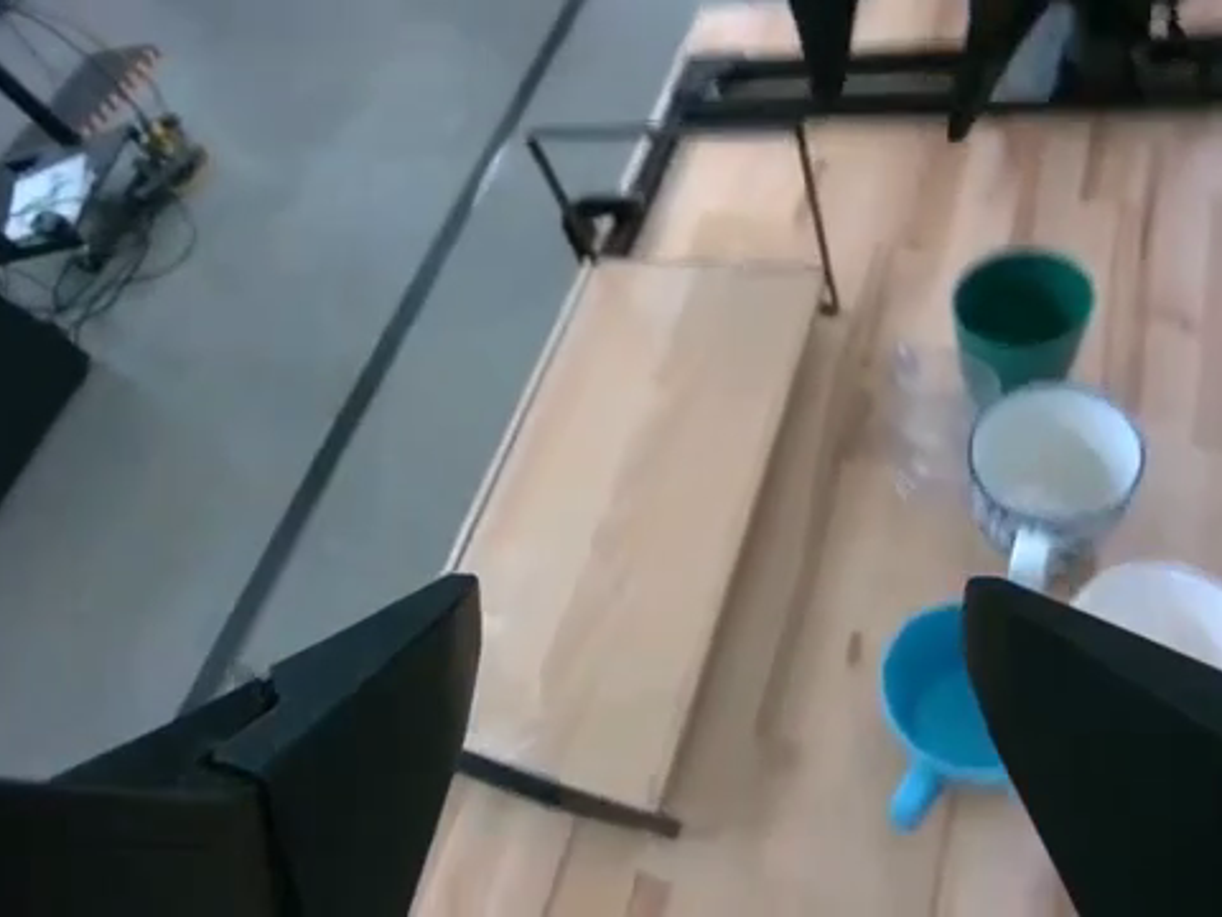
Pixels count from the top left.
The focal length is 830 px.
(1) The blue cup seen at (933, 709) from the handle seen at (922, 785), distance?
(A) 4 inches
(B) 8 inches
Solution: (A) 4 inches
(2) To pick up the white mug seen at (1057, 447), how wide is it across? Roughly is fine.
Solution: 4 inches
